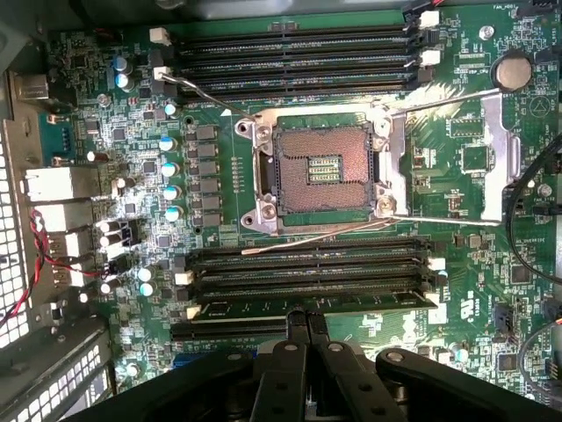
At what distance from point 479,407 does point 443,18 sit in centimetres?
20.4

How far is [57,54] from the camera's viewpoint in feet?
0.668

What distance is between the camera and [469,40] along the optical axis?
199mm

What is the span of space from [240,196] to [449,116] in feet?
0.438

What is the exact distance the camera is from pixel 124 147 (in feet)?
0.683

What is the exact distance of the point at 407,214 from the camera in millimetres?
207

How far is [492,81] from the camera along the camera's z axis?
0.659ft

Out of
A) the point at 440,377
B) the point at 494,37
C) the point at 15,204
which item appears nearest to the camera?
the point at 440,377

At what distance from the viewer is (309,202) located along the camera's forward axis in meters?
0.208

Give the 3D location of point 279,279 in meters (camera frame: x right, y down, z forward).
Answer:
(-0.001, 0.039, 0.212)

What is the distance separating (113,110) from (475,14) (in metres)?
0.220

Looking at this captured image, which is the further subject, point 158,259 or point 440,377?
point 158,259

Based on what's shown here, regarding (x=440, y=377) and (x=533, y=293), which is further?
(x=533, y=293)

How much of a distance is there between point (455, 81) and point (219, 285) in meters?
0.186

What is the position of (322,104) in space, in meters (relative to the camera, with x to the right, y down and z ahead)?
(0.025, -0.066, 0.205)

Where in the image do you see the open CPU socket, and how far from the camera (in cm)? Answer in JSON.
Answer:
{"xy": [322, 165], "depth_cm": 20.7}

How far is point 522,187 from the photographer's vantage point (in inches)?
7.60

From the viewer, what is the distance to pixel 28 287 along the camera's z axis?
0.174 metres
